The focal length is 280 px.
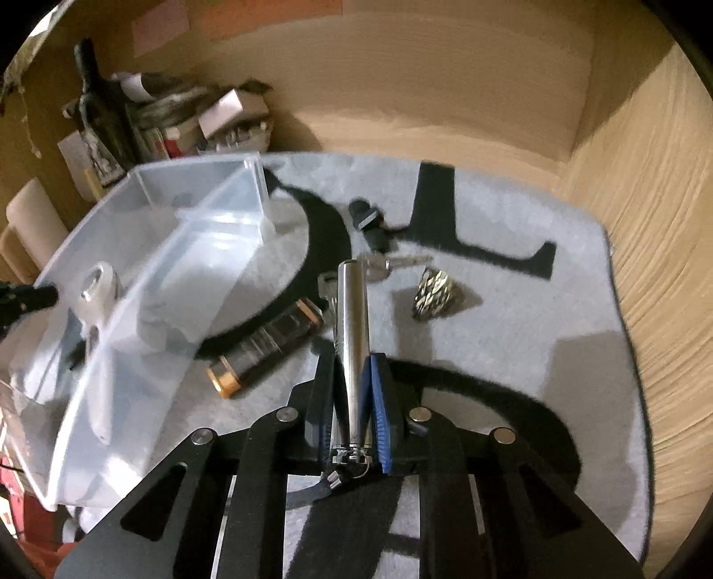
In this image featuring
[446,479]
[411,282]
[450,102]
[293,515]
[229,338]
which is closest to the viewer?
[446,479]

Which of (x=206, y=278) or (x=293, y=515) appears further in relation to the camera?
(x=206, y=278)

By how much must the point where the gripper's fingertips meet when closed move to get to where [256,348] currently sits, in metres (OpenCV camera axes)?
(-0.057, -0.005, 0.027)

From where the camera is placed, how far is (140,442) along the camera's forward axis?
12.1cm

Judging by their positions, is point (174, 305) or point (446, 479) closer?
point (446, 479)

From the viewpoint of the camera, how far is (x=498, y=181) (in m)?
0.261

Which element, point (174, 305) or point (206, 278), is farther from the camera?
point (206, 278)

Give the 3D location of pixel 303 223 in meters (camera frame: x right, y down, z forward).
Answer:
(-0.042, -0.064, 0.239)

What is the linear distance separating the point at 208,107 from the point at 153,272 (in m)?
0.288

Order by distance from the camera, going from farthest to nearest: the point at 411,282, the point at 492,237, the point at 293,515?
the point at 492,237
the point at 411,282
the point at 293,515

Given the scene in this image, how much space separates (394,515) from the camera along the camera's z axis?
0.103 metres

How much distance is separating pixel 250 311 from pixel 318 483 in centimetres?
12.1

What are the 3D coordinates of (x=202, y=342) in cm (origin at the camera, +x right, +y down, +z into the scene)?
(-10.1, 3.2, 16.8)

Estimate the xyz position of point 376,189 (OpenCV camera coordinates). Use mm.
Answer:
(28, -108, 266)

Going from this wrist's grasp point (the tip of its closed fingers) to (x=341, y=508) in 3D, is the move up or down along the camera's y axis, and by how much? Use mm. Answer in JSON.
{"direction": "down", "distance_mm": 70}

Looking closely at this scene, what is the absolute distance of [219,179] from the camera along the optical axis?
194 mm

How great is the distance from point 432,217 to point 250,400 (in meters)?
0.211

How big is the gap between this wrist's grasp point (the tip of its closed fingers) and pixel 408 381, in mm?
41

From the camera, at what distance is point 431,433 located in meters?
0.068

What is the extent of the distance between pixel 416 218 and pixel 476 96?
0.663 feet

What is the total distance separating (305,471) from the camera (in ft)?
0.214

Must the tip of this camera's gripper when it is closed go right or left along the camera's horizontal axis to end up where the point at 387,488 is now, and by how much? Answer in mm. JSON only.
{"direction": "right", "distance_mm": 18}

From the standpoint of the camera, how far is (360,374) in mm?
108

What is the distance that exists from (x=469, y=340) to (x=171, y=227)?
0.986ft

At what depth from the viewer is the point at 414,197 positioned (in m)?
0.255

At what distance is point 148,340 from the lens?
117 millimetres

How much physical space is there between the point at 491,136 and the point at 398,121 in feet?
0.417
